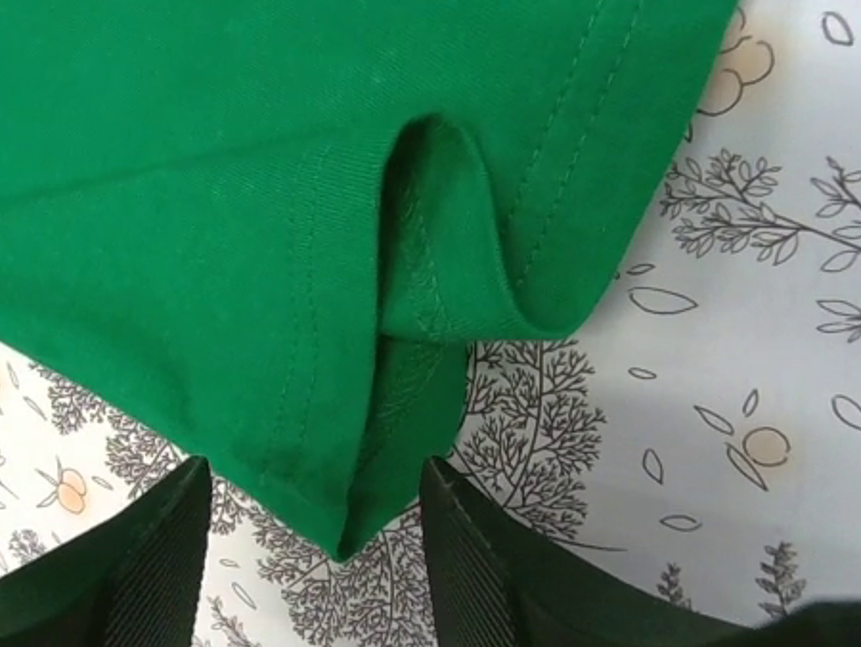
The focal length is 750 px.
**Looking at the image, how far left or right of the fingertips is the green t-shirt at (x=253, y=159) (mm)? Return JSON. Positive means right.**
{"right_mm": -12}

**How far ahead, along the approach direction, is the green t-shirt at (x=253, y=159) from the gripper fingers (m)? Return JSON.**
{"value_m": 0.048}

